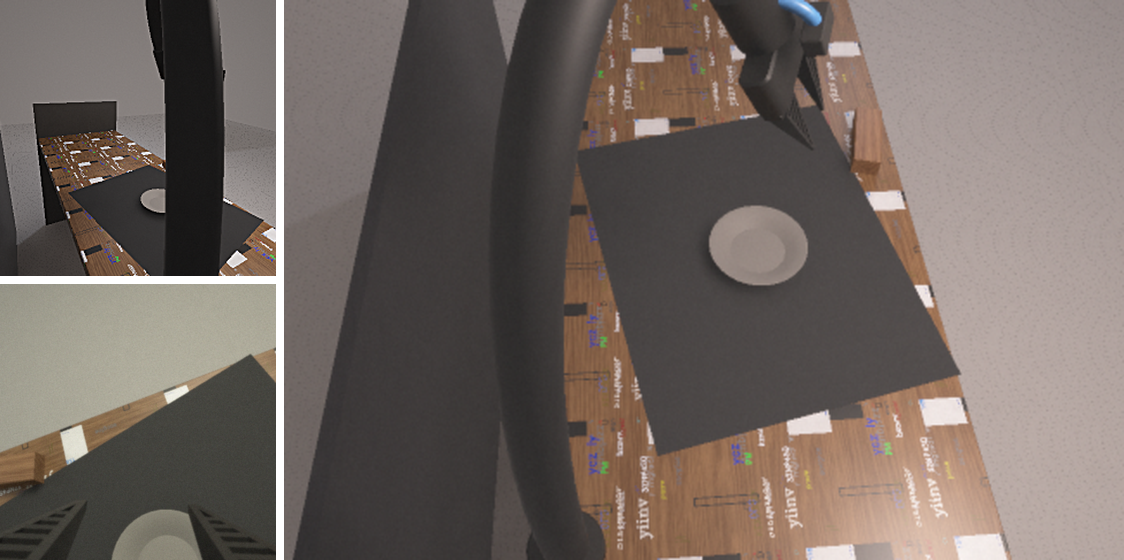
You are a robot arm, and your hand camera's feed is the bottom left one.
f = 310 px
Can you tell how far the plate at <159, 559> is from the camera in cm? Format: JSON
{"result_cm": 40.9}
The block at <4, 472>: less than 80 centimeters from camera? Format: JSON
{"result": true}
Depth to the spot at pixel <230, 469>, please. (in cm) Format: JSON
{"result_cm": 43.2}
If you stretched a string from the plate at <159, 559> straight to the block at <4, 472>, how long would it be in cm? Format: JSON
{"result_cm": 25.9}
